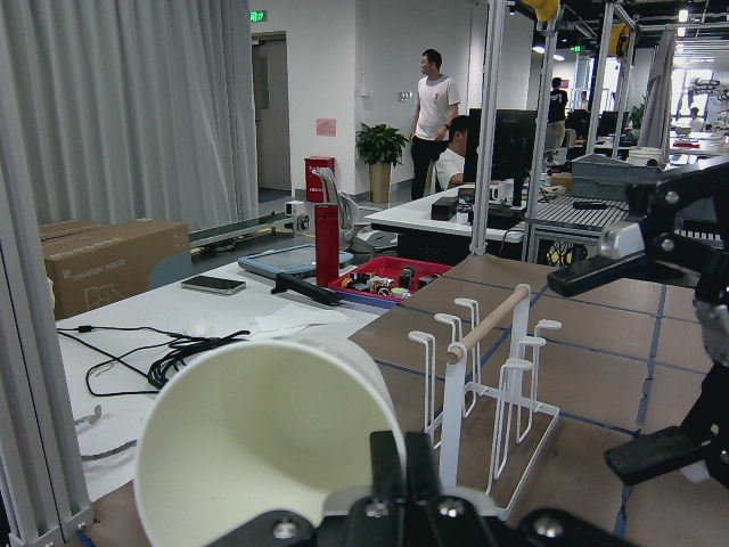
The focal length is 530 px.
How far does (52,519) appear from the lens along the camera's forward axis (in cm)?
47.9

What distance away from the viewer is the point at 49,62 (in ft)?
10.465

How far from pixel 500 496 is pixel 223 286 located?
1.001 metres

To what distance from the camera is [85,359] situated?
40.24 inches

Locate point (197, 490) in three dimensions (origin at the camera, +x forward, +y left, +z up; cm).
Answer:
(17.8, 5.7, -7.2)

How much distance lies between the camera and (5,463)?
17.18 inches

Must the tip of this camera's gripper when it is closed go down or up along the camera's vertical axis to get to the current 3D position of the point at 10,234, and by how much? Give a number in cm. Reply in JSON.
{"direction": "up", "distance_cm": 9.0}

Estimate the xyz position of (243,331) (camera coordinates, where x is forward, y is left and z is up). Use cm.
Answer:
(113.5, 26.6, -11.9)

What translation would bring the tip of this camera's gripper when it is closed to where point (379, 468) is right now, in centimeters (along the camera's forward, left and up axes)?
(-2.6, 0.9, 0.8)

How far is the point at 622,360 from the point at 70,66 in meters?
3.632

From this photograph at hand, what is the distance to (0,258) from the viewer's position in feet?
1.335

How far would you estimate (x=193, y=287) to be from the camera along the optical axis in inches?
55.34

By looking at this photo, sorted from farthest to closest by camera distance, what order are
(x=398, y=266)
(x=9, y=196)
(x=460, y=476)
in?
(x=398, y=266) > (x=460, y=476) > (x=9, y=196)

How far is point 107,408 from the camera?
0.859 meters

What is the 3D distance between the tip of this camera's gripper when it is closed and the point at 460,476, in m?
0.484

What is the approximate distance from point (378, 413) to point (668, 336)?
0.951 meters

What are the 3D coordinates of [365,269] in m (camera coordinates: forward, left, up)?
(1.481, 0.006, 0.018)

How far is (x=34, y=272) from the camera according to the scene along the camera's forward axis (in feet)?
1.421

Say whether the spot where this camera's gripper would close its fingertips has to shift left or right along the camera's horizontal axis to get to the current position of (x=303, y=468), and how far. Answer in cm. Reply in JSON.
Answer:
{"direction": "left", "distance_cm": 3.8}

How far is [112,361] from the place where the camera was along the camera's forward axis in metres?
1.013

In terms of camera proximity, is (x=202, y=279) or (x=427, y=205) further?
(x=427, y=205)

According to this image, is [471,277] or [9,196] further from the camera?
[471,277]

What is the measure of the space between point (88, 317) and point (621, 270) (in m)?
1.251

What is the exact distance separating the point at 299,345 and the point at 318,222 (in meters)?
1.230

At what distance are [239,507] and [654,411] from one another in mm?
715

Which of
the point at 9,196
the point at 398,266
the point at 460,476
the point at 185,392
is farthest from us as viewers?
the point at 398,266

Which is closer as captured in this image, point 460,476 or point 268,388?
point 268,388
